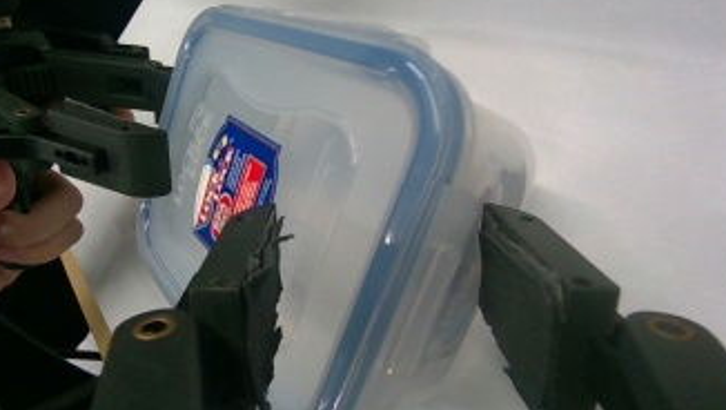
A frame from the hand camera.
Camera-to-surface at 417,186 range (centimetres)? 8.4cm.
is the surface at 61,364 nearer to camera compared to the surface at 426,121
Yes or no? no
If you measured straight from the surface at 243,79 to the surface at 61,364 with a ruler, what would you get (centimetres)? I'd say 41.6cm.
How far back from the lens is the surface at 484,275 (centimetres)? The surface at 484,275 sits about 9.6cm away.
